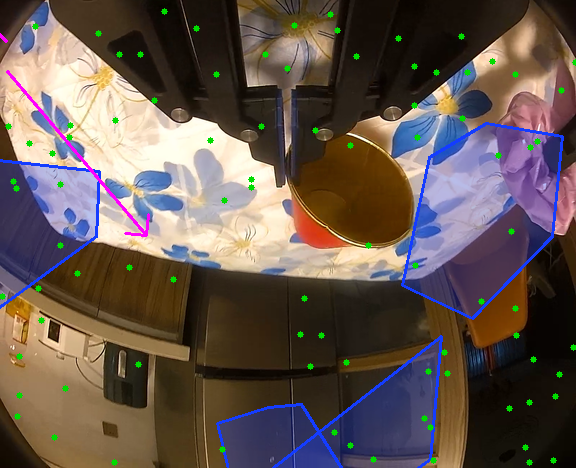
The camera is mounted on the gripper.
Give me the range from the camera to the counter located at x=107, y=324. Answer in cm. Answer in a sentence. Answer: Seen from the camera, the counter located at x=107, y=324 lies at a depth of 47 centimeters.
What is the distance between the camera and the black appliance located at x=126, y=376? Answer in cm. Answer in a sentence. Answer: Along the camera's viewing axis, the black appliance located at x=126, y=376 is 59 centimeters out.
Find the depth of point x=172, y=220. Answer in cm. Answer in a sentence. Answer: The z-distance from the camera to point x=172, y=220 is 23 centimeters.
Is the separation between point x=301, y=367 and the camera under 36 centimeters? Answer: No
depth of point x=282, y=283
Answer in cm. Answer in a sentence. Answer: From where the picture was taken, point x=282, y=283 is about 95 centimeters away.
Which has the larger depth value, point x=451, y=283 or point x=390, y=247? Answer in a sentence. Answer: Checking point x=451, y=283 against point x=390, y=247, the farther from the camera turns out to be point x=451, y=283.
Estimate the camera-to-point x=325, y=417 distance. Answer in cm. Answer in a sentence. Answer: The z-distance from the camera to point x=325, y=417 is 75 centimeters.
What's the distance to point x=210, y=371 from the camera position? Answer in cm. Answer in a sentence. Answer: From the lens, point x=210, y=371 is about 56 centimeters away.
